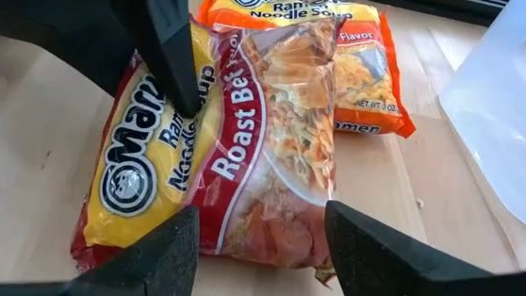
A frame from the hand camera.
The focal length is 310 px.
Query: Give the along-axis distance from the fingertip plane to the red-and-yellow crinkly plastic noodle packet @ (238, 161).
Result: 0.013m
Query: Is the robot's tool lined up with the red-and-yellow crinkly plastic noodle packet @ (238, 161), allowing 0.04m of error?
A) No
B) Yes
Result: B) Yes
